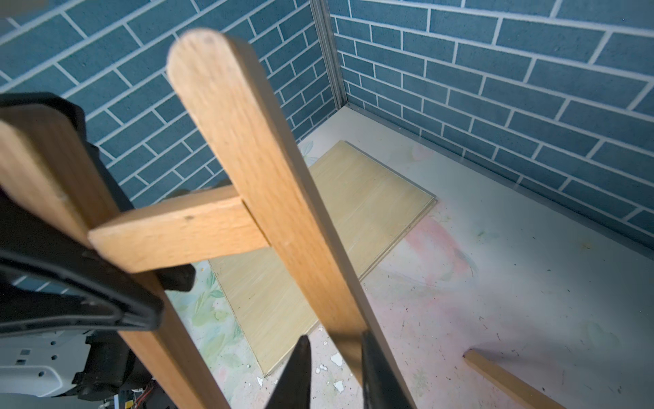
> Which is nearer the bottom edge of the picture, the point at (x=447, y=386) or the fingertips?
The point at (x=447, y=386) is nearer the bottom of the picture than the fingertips.
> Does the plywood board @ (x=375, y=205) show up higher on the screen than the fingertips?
Yes.
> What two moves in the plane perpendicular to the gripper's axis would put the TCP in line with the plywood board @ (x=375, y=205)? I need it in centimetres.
Aligning the claw with the plywood board @ (x=375, y=205) in the tool frame takes 10.0 centimetres right and 13.1 centimetres down.
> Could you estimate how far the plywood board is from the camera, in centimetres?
Somewhere near 51.9 centimetres.
